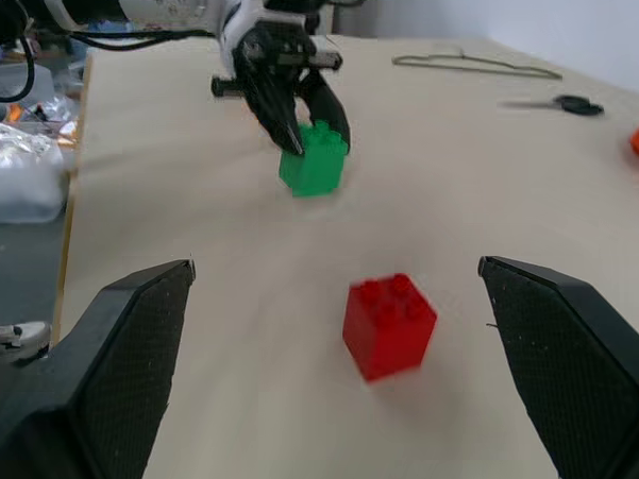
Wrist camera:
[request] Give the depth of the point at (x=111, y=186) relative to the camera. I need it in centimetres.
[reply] 33.5 cm from the camera.
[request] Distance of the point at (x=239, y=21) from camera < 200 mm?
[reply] no
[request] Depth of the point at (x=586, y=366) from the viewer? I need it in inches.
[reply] The depth is 2.6 in.
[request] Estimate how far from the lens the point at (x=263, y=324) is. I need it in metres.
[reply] 0.231 m or so.
